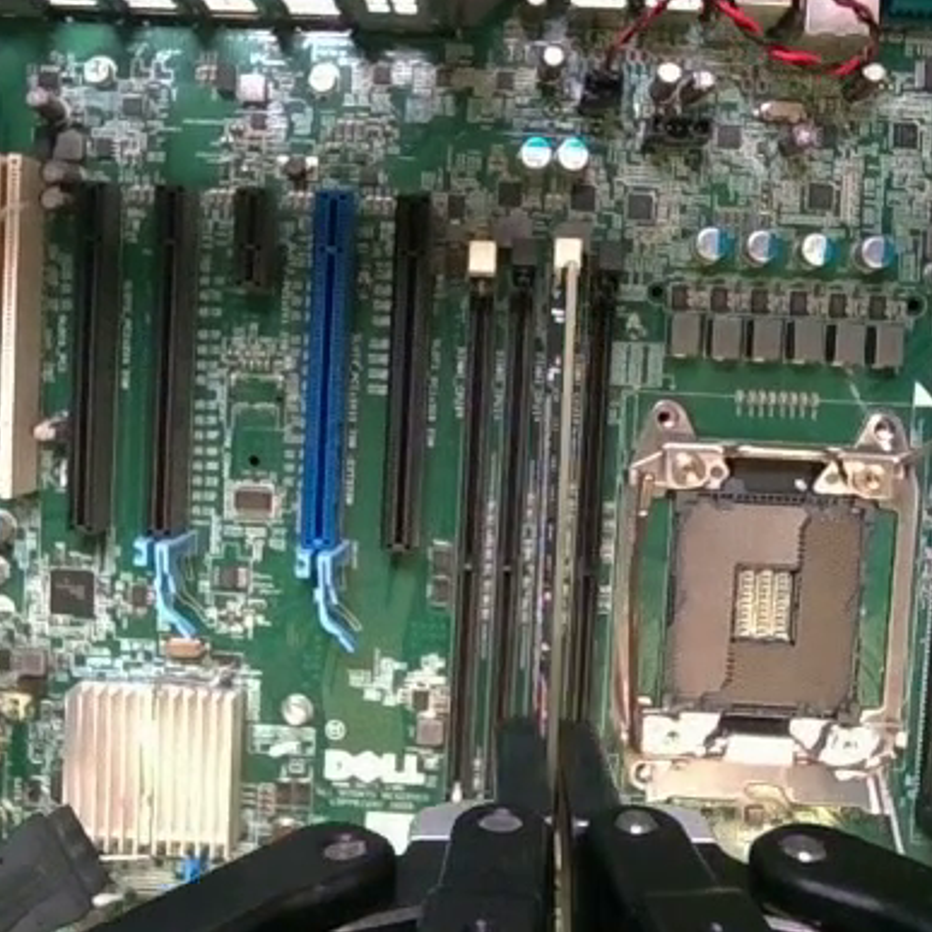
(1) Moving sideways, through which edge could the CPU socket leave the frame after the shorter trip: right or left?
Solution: Right.
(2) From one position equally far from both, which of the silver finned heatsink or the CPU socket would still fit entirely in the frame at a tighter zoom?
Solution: The silver finned heatsink.
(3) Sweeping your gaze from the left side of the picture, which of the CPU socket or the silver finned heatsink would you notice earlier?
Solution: The silver finned heatsink.
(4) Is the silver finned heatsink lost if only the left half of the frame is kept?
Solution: No.
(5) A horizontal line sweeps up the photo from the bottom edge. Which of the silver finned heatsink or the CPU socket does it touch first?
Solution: The silver finned heatsink.
